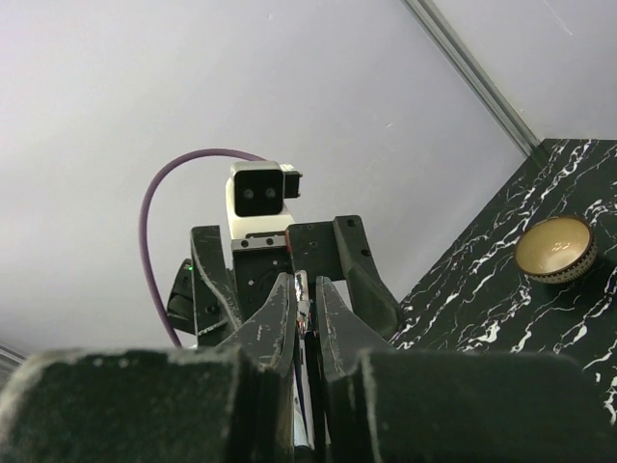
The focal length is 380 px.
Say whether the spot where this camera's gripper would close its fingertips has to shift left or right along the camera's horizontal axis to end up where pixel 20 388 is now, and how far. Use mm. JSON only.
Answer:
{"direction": "left", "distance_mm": 23}

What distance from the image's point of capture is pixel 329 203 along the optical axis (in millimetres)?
793

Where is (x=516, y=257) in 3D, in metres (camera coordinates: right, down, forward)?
(0.324, 0.034, 0.595)

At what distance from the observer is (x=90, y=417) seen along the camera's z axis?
30mm

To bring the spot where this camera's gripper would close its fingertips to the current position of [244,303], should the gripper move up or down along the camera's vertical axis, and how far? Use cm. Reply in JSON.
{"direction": "down", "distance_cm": 3.0}

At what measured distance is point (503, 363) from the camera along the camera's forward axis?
0.033 m

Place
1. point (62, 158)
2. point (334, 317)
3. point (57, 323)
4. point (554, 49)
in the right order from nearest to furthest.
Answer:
point (334, 317) → point (554, 49) → point (62, 158) → point (57, 323)

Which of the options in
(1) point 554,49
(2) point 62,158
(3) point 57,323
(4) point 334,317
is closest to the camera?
(4) point 334,317

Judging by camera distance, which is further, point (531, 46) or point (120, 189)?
point (120, 189)

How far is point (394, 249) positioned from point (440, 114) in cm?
30.4

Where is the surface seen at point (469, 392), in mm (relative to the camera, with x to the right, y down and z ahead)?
(13, 13, 31)

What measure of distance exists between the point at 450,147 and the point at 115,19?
68.6cm

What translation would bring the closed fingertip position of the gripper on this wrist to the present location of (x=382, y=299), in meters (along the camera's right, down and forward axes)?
(0.045, 0.020, 0.083)

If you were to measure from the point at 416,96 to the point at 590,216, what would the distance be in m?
0.384

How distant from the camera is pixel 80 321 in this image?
0.770 meters

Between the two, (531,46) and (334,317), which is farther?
(531,46)

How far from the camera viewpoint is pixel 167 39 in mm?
661

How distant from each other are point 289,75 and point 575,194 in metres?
0.559

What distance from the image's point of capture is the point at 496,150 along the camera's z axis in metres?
0.843

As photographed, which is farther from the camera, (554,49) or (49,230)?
(49,230)

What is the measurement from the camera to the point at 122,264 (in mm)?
755

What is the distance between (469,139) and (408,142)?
0.471ft

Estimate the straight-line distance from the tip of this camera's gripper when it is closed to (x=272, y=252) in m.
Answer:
0.159

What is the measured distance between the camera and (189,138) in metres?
0.710

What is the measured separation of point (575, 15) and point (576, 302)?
1.452ft

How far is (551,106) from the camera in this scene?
2.365ft

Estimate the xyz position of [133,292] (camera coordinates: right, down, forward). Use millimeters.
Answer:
(-369, 118, 774)
